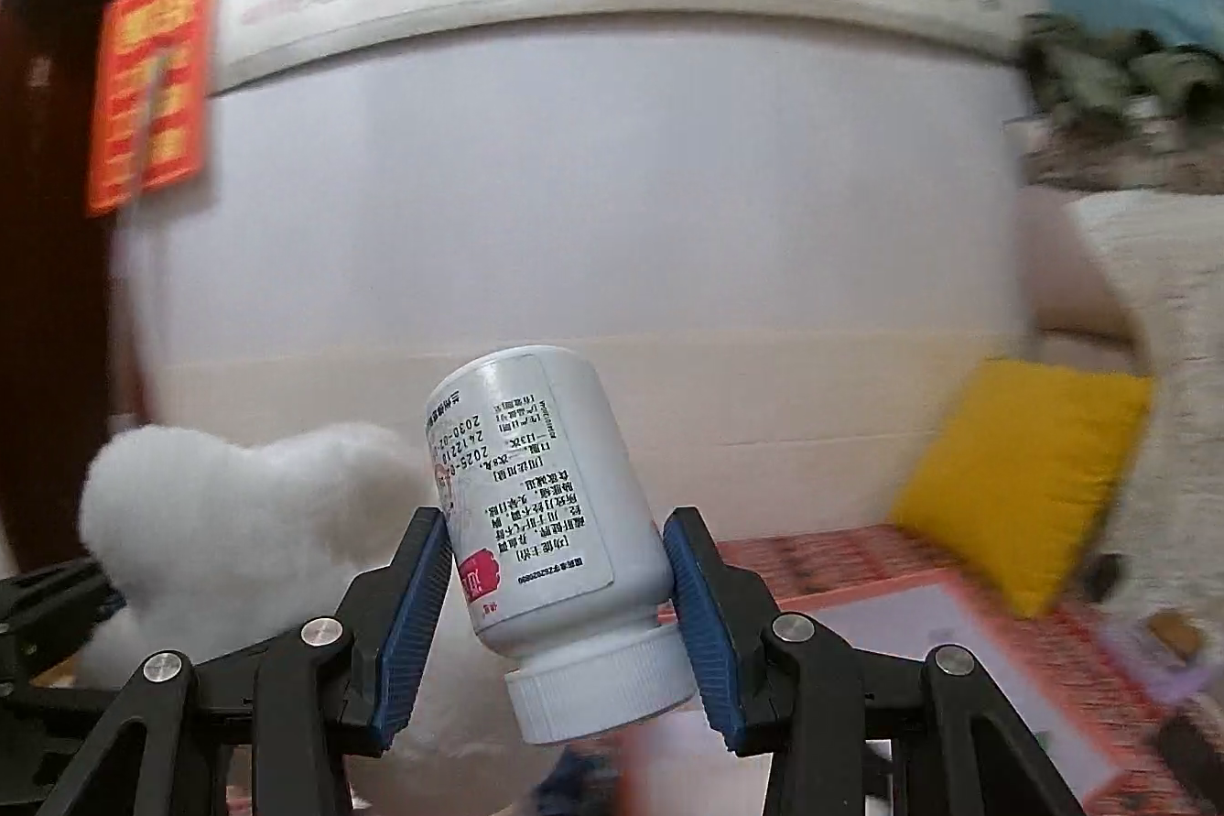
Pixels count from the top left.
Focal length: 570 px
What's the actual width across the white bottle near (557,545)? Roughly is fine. around 39 millimetres
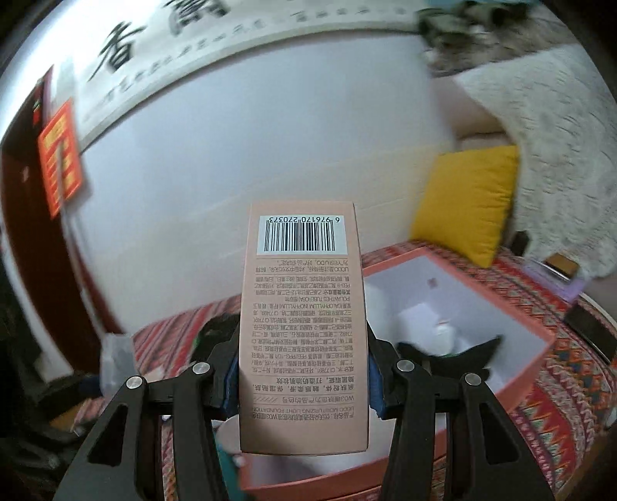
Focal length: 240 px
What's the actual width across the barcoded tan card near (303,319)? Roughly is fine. around 50 millimetres
